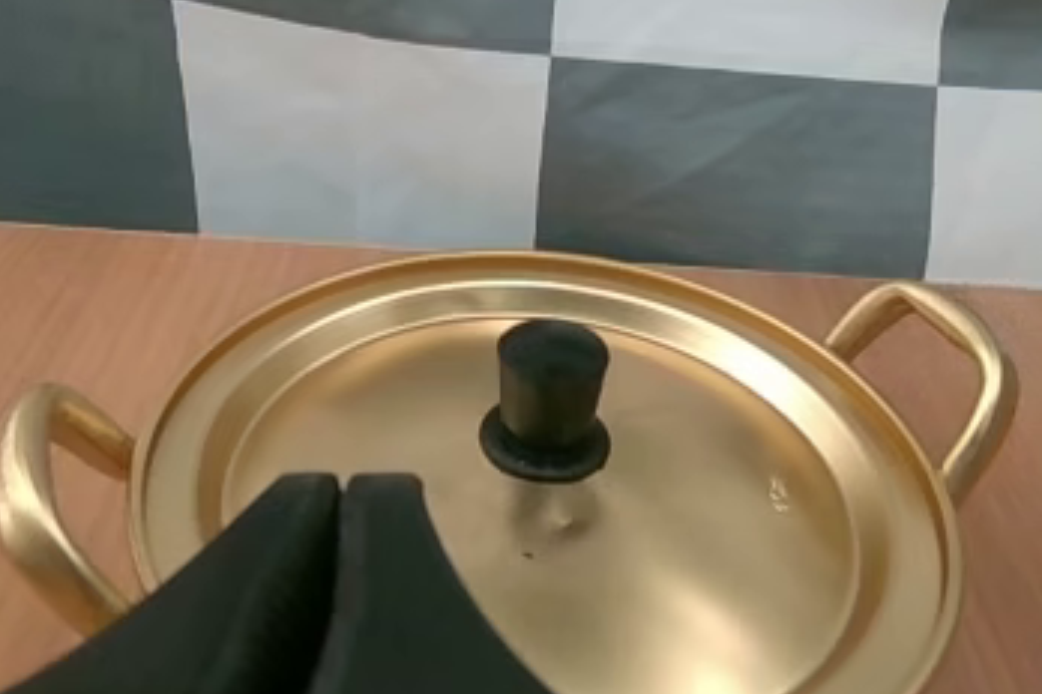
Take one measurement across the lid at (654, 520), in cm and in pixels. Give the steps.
Real span ~ 16.8 cm
Endpoints: (211, 355), (949, 631)
Apparent span = sqrt((949 - 211)**2 + (631 - 355)**2) = 788 px
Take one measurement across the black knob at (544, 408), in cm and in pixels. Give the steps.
Real span ~ 3.3 cm
Endpoints: (544, 321), (544, 480)
Apparent span = 480 - 321 = 159 px
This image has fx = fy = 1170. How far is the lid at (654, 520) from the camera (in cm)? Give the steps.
Depth = focal length * real span / apparent span = 1170 * 16.8 / 788 = 24.9 cm
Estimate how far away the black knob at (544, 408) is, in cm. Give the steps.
Depth = focal length * real span / apparent span = 1170 * 3.3 / 159 = 24.3 cm
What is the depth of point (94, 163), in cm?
52.9
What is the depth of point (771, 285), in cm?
45.7
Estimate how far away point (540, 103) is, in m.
0.456
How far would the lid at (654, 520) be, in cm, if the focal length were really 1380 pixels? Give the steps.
Depth = focal length * real span / apparent span = 1380 * 16.8 / 788 = 29.4 cm
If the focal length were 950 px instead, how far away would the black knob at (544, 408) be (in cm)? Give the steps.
Depth = focal length * real span / apparent span = 950 * 3.3 / 159 = 19.7 cm
